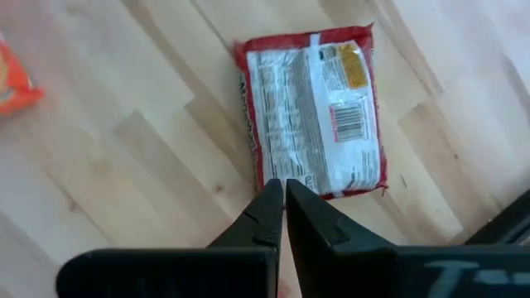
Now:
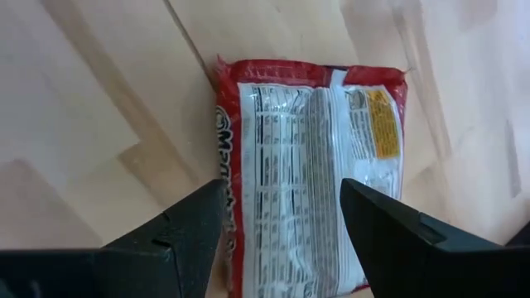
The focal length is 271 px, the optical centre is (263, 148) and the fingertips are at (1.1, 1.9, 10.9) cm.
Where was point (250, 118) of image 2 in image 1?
[254, 71]
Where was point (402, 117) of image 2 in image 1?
[367, 59]
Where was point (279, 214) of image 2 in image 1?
[279, 128]
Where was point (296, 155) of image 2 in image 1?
[289, 92]
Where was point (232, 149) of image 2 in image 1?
[247, 92]
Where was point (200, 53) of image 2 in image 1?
[223, 38]
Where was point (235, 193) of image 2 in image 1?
[252, 120]
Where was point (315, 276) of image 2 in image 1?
[311, 172]
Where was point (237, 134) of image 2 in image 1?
[248, 82]
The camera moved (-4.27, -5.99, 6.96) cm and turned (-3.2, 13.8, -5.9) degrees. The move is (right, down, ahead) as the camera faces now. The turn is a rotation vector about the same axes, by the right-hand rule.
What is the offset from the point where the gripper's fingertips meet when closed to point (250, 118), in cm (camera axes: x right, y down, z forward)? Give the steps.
In image 1: (254, 71)
Lens distortion: small
Corrected for the turn = (254, 71) rotated by (3.2, -13.8, 5.9) degrees = (196, 47)
Parallax in y = 47 - 118 = -71 px
Pixels from centre = 47 - 148 = -101 px
Depth = (focal length * move down - pixels from centre * move ahead) / parallax = (271 * (-5.99) - (-101) * 6.96) / (-71) = (-1623.29 - (-702.96)) / (-71) = -920.33 / (-71) = 13.0 cm
Right of the camera = (x - centre x) * depth / focal length = (250 - 263) * 13.0 / 271 = -0.6 cm
Down from the camera = (y - centre y) * depth / focal length = (118 - 148) * 13.0 / 271 = -1.4 cm
Offset = (right, down, depth) - fingertips = (-0.6, -1.4, 13.0) - (1.1, 1.9, 10.9) = (-1.7, -3.3, 2.1) cm
Between the fingers? no
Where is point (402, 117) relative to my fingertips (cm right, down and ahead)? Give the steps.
In image 1: (367, 59)
Lens distortion: small
Corrected for the turn = (367, 59) rotated by (3.2, -13.8, 5.9) degrees = (307, 56)
Parallax in x = 307 - 402 = -95 px
Pixels from centre = 307 - 263 = 44 px
Depth = (focal length * move right - pixels from centre * move ahead) / parallax = (271 * (-4.27) - 44 * 6.96) / (-95) = (-1157.17 - 306.24) / (-95) = -1463.41 / (-95) = 15.4 cm
Right of the camera = (x - centre x) * depth / focal length = (402 - 263) * 15.4 / 271 = 7.9 cm
Down from the camera = (y - centre y) * depth / focal length = (117 - 148) * 15.4 / 271 = -1.8 cm
Offset = (right, down, depth) - fingertips = (7.9, -1.8, 15.4) - (1.1, 1.9, 10.9) = (6.8, -3.7, 4.5) cm
Between the fingers? no
